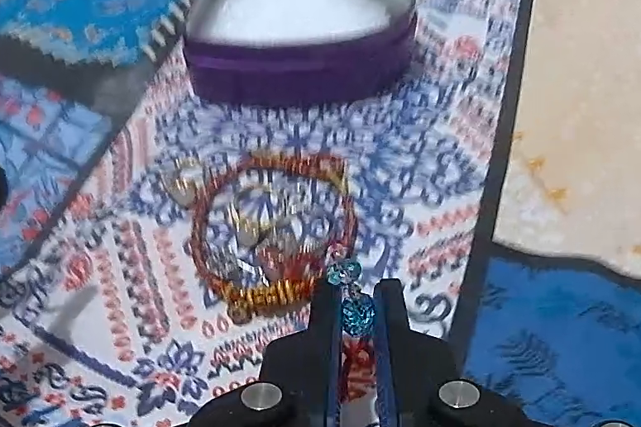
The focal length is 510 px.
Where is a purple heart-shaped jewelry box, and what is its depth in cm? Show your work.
Pixel: (346, 69)
Endpoints: (188, 18), (416, 18)
Span in the image = 416 − 188 = 228 px
Physical span ≈ 9.8 cm
Distance from the camera = focal length × physical span / span in the image = 510 × 9.8 / 228 = 21.9 cm
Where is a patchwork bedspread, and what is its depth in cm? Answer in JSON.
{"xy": [600, 188], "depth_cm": 18.5}
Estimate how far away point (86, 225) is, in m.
0.187
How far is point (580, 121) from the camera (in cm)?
20.9
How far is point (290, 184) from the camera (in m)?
0.188
